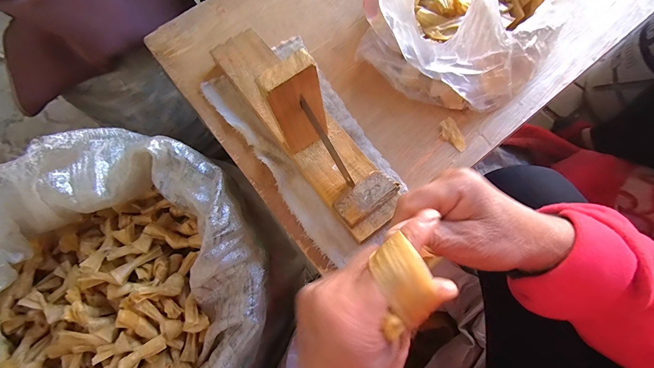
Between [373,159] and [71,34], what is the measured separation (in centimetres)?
51.5

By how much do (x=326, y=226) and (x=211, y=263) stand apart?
124mm

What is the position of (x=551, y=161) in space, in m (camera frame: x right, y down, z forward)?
(0.523, -0.053, 0.710)

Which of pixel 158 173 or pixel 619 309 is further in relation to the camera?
pixel 158 173

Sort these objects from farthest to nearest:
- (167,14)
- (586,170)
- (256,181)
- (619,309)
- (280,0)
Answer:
(586,170) → (167,14) → (280,0) → (256,181) → (619,309)

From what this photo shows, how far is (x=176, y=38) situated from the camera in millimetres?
392

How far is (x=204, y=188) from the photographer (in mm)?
334

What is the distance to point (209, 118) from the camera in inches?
13.69

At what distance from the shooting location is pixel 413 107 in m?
0.340

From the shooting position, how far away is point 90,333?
13.29 inches

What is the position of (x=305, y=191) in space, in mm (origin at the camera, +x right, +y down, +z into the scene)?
(-22, 7, 308)

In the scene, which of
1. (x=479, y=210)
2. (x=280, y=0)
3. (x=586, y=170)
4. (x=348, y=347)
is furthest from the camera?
(x=586, y=170)

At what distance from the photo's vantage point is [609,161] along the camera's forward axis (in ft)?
2.179

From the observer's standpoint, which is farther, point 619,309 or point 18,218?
point 18,218

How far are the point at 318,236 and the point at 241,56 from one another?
223 mm

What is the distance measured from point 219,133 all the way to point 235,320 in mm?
199

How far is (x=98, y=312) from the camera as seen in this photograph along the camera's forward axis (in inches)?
14.28

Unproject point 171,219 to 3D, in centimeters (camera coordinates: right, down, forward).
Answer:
(-20.3, 4.7, 39.6)

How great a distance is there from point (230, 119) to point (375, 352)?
0.272 metres

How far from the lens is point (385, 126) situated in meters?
0.335

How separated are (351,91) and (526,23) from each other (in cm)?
17.2

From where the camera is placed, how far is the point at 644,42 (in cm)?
70.4
